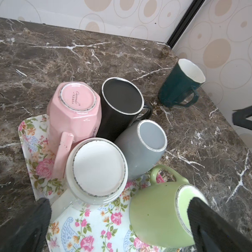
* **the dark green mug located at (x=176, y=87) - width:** 95 mm
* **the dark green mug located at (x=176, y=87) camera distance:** 373 mm
